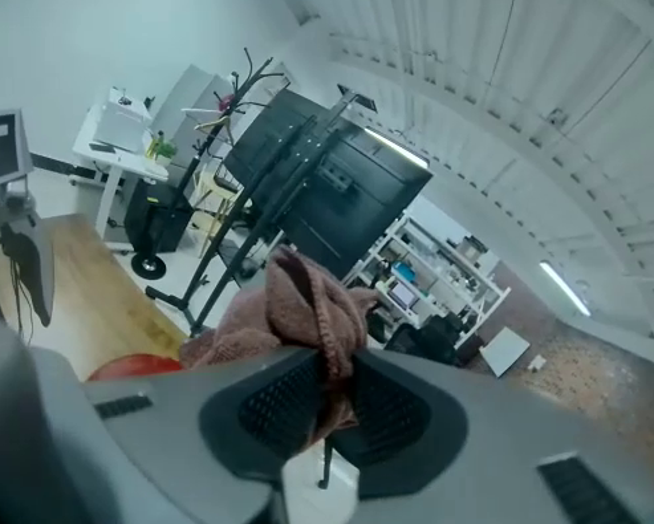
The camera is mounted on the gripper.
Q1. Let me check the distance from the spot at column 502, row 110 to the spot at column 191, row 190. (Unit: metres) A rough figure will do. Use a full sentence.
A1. The spot at column 502, row 110 and the spot at column 191, row 190 are 3.0 meters apart.

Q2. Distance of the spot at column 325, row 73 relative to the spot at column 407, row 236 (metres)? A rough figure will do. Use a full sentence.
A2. Measured point to point, the spot at column 407, row 236 and the spot at column 325, row 73 are 2.8 meters apart.

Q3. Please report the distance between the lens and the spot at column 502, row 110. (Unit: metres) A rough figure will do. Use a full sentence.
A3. Relative to the camera, the spot at column 502, row 110 sits at a depth of 1.1 meters.

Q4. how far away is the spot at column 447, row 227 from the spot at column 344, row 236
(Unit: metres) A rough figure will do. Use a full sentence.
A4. Measured point to point, the spot at column 344, row 236 and the spot at column 447, row 227 are 3.1 meters apart.

